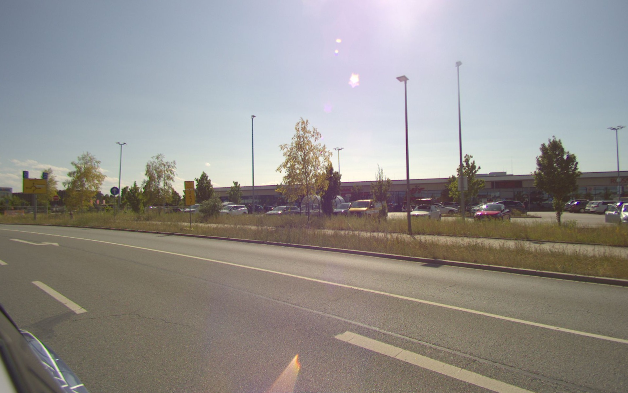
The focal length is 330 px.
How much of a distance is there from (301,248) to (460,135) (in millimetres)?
15187

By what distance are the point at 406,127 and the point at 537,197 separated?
197 ft

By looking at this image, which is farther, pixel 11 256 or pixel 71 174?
pixel 71 174

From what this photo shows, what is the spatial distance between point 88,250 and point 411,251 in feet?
34.0

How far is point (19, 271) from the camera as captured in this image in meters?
7.42

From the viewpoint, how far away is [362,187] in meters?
73.4

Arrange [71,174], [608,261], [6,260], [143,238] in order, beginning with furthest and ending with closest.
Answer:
[71,174] > [143,238] > [6,260] > [608,261]

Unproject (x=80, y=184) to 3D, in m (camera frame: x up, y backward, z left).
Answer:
(1.25, -39.02, 27.31)

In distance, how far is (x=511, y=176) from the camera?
59.4 metres

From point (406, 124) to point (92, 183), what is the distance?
40.4 meters

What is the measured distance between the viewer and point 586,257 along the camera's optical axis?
8.39 meters

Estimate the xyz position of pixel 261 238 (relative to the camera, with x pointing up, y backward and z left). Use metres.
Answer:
(-1.72, -13.42, 1.97)

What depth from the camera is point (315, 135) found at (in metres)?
22.1

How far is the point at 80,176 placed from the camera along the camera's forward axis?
39.5m

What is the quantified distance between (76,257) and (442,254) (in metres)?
10.3

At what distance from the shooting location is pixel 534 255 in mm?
8506

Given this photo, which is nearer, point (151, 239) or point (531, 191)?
point (151, 239)

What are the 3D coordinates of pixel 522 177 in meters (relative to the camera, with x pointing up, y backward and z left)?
(3.02, -58.73, -38.43)

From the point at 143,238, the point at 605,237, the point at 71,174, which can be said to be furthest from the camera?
the point at 71,174

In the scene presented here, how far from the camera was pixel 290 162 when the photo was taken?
23.1 metres

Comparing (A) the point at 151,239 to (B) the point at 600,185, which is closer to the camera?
(A) the point at 151,239

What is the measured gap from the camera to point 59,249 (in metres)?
11.1

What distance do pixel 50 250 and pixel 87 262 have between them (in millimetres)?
3696
